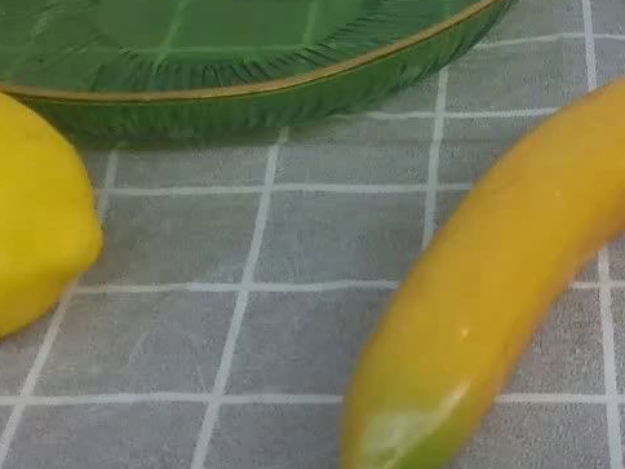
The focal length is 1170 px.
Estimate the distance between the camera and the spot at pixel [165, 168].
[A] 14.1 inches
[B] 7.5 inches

[A]

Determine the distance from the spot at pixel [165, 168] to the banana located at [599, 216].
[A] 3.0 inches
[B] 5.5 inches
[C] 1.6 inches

[B]

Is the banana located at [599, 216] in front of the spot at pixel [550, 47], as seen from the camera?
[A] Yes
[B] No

[A]

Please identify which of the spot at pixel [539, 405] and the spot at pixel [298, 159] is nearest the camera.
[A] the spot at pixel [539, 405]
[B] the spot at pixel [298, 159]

[A]

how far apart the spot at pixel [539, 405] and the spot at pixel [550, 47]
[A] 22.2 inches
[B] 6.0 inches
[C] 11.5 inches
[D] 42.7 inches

[B]

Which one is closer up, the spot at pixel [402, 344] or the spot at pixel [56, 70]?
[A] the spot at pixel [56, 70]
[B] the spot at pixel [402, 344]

[B]

